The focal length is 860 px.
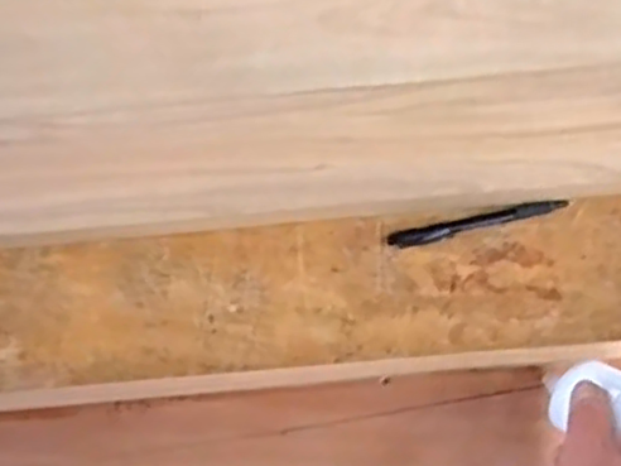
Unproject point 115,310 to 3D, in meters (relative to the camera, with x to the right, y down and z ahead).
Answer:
(-0.140, 0.055, 0.612)

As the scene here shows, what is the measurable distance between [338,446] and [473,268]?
160 millimetres

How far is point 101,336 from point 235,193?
141 millimetres

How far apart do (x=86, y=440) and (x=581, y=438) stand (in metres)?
0.318

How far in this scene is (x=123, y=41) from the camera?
58.0 centimetres

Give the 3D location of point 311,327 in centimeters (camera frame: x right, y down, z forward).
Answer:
(0.0, 6.7, 61.0)

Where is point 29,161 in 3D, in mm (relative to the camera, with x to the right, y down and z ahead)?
(-192, -49, 581)

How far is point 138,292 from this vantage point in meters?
0.615

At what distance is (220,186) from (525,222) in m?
0.224

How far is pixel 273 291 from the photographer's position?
61.7 cm

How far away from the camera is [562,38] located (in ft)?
1.978

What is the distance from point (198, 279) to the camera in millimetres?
616

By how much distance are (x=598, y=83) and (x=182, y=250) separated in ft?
1.045

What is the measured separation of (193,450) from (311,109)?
0.804 feet

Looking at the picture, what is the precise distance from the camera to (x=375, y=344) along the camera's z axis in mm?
609

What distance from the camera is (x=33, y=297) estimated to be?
0.611 meters

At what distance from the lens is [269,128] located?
0.589 metres

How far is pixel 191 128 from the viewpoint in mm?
586
